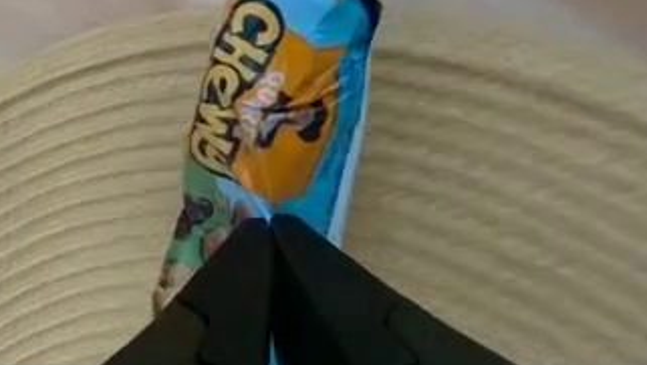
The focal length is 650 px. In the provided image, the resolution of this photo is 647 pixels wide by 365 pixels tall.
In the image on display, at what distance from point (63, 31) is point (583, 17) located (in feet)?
0.37

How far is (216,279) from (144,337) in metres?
0.02

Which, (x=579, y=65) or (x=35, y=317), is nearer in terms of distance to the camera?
(x=579, y=65)

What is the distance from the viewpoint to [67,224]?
154mm

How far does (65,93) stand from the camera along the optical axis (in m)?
0.15

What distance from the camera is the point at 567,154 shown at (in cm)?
12.5

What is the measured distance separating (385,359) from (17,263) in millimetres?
127

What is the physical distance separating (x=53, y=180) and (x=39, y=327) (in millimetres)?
38

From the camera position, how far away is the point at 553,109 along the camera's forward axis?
0.409 ft

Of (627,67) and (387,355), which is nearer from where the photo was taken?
(387,355)

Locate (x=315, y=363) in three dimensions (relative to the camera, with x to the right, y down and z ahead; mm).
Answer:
(-1, 21, 79)

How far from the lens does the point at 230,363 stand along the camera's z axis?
0.200ft

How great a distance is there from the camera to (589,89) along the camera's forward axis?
0.12 metres

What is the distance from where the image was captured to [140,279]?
0.494ft

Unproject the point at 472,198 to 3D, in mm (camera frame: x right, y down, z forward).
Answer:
(27, 3, 130)

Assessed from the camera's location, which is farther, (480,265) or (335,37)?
(480,265)

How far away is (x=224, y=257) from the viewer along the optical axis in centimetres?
8.8

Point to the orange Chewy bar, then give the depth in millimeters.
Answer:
[267,97], 106 millimeters
